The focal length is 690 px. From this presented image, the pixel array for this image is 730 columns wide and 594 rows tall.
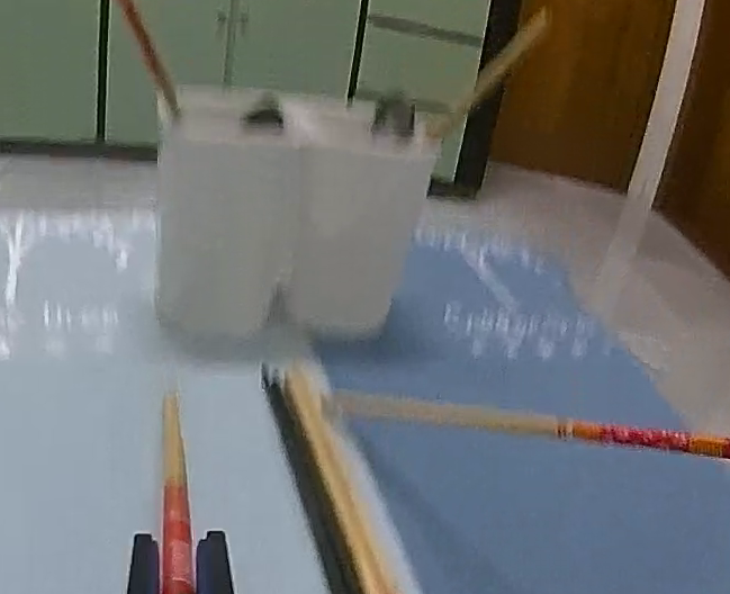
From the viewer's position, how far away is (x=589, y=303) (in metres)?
1.828

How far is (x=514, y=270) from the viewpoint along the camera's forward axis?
1.851ft

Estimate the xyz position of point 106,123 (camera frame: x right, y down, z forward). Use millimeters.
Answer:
(-755, -543, 1941)

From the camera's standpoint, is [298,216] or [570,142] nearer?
[298,216]

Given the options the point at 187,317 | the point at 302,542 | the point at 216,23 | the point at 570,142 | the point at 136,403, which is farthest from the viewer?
the point at 570,142

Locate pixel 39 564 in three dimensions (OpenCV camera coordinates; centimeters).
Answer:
(-12.1, 10.2, 22.7)

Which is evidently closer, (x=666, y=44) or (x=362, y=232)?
(x=362, y=232)

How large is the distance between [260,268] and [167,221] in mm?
59

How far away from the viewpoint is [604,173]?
2892 millimetres

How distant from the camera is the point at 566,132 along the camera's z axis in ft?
9.083

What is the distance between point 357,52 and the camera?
6.403 feet

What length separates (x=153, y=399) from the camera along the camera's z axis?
0.328 metres

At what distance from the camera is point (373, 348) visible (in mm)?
415

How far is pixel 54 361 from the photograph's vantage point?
0.334 meters

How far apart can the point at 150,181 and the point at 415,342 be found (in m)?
1.639

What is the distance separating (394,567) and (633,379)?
0.868 ft

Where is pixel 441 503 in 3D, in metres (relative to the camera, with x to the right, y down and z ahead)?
(0.039, 0.095, 0.315)

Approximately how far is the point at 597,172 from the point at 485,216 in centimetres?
98.8

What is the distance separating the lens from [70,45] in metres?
1.796

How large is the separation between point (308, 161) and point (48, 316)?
17.2 cm

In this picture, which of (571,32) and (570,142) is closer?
(571,32)

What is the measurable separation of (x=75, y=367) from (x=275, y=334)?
0.119 meters

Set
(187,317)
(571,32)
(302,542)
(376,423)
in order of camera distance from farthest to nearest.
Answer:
(571,32) > (187,317) > (376,423) > (302,542)
